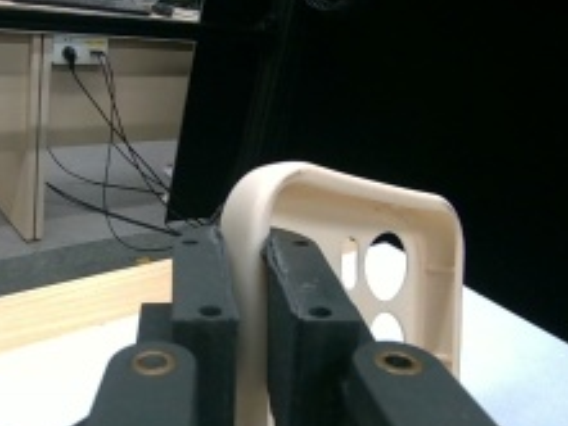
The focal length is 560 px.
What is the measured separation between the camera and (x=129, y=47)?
5.301ft

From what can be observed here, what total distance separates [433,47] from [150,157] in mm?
1076

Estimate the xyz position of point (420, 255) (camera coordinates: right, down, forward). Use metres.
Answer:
(0.046, 0.015, 0.201)

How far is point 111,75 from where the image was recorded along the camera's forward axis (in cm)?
160.1

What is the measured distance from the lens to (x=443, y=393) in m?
0.069

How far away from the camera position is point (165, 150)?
6.468ft

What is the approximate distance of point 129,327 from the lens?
449 millimetres

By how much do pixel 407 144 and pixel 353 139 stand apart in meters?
0.145

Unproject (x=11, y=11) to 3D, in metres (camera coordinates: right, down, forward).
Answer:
(-0.534, -0.399, 1.034)

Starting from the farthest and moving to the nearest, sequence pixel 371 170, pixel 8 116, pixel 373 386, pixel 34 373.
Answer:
pixel 8 116
pixel 371 170
pixel 34 373
pixel 373 386

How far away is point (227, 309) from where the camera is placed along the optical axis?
0.269 feet

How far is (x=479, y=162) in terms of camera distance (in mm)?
1196

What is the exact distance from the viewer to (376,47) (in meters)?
1.321

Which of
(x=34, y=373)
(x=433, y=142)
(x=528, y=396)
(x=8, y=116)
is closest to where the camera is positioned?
(x=34, y=373)

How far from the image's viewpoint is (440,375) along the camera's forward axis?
0.072 metres

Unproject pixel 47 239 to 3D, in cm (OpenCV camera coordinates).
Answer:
(-77.9, 8.8, 173.8)

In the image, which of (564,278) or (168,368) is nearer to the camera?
(168,368)

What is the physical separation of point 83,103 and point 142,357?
1677mm

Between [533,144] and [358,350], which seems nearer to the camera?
[358,350]

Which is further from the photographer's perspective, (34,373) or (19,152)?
(19,152)

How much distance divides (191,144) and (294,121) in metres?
0.294

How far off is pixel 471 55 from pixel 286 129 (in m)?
0.507
